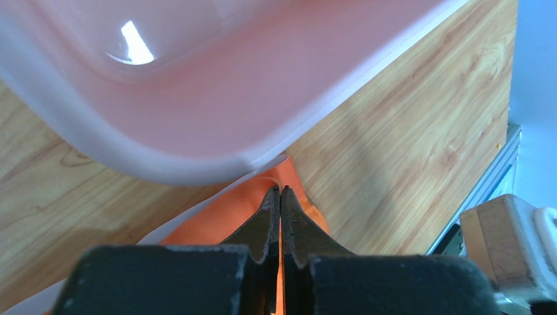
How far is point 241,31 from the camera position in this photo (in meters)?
0.134

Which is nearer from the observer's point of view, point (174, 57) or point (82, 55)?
point (82, 55)

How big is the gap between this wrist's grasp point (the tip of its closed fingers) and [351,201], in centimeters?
10.5

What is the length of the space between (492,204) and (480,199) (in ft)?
1.374

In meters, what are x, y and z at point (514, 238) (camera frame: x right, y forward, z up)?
(0.089, 0.108, -0.030)

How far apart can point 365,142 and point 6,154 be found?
0.205 metres

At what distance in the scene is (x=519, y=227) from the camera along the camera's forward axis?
109 mm

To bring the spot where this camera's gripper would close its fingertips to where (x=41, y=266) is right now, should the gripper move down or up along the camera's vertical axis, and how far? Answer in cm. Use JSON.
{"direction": "down", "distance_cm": 2.6}

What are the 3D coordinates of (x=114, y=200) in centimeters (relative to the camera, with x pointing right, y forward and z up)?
(-7.5, 12.6, -1.8)

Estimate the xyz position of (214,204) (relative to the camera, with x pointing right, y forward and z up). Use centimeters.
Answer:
(-3.8, 15.5, -2.4)

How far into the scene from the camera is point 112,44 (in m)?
0.108

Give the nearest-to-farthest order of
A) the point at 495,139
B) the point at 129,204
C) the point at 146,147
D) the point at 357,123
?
the point at 146,147
the point at 129,204
the point at 357,123
the point at 495,139

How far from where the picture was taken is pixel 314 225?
0.095m

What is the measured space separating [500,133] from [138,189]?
48.7 centimetres

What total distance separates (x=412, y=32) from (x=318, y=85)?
0.034m

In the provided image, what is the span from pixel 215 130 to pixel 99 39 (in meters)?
0.076

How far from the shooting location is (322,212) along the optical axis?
0.218 metres

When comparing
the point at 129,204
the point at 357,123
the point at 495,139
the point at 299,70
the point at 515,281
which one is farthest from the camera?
the point at 495,139

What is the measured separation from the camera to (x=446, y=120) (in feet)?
0.977

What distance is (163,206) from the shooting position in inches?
5.52

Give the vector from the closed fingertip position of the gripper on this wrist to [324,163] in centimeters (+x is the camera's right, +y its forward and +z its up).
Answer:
(3.1, 5.3, 1.5)

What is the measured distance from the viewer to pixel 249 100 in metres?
0.075

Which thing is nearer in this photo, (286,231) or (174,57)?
(286,231)

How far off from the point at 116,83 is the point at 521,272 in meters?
0.167

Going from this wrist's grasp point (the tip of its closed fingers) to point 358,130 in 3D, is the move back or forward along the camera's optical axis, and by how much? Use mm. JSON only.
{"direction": "forward", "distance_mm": 65}

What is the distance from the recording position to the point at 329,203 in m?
0.220

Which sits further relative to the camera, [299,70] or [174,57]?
[174,57]
